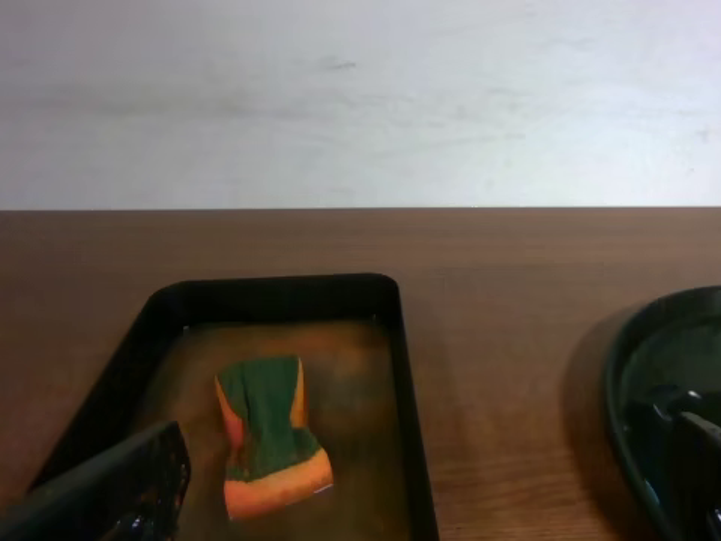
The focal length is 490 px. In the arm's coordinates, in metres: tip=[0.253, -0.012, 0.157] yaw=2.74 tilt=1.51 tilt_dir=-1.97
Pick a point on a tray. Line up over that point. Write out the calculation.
Tray: at (344, 298)
Spot straight below the gripper: below the picture
Error right in the picture ~ -0.065 m
Error up in the picture ~ 0.268 m
Picture right, in the arm's axes = (cos(yaw), sin(yaw)) = (cos(2.74), sin(2.74)) = (-0.920, 0.391)
Picture up, in the arm's axes = (-sin(yaw), cos(yaw)) = (-0.391, -0.920)
Move = error right * picture right + error up * picture up = -0.065 * (-0.920, 0.391) + 0.268 * (-0.391, -0.920) = (-0.045, -0.272) m
Target = tip + move = (0.253, -0.012) + (-0.045, -0.272) = (0.208, -0.284) m
Length of the move = sqrt((-0.045)**2 + (-0.272)**2) = 0.276 m
Lined up to begin with (within 0.02 m)? 0.276 >= 0.02, so no
